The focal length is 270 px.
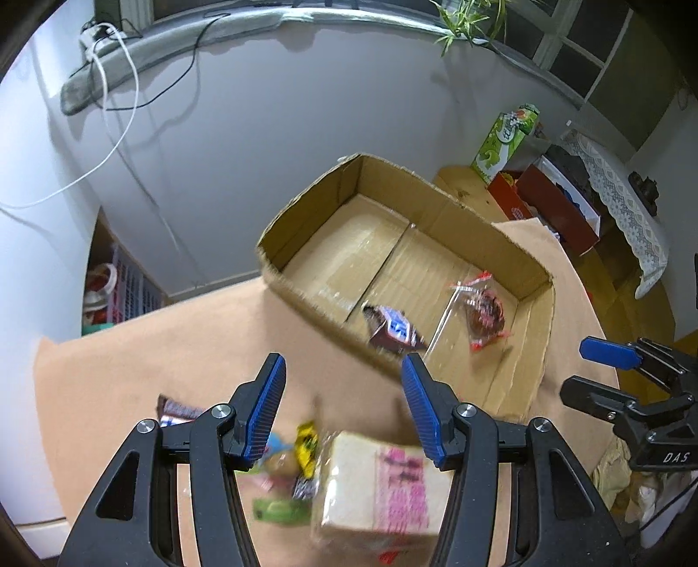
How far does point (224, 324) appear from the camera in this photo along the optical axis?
226 millimetres

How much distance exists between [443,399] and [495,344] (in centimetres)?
20.5

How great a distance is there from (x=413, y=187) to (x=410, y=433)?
9.48 inches

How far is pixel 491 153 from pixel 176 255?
1034 mm

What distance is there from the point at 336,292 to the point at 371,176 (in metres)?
0.137

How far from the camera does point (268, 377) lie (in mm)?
98

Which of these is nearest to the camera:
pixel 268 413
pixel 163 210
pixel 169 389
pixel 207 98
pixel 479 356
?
pixel 268 413

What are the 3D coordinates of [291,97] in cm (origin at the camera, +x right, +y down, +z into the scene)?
(-10.4, -37.9, 42.3)

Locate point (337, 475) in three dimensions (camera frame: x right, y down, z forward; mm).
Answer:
(-4, 123, 147)

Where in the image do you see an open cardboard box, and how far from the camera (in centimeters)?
(502,244), 24.4 centimeters

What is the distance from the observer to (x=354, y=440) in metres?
0.176

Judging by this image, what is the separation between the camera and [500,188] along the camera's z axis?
2.277 ft

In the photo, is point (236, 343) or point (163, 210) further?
point (163, 210)

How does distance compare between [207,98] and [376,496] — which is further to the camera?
[207,98]

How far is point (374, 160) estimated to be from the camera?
0.260m

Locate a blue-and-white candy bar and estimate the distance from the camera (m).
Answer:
(177, 412), 0.170 m

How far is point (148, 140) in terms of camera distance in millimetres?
364

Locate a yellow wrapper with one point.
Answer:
(308,443)

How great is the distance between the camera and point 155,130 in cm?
35.2

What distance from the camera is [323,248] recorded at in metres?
0.269
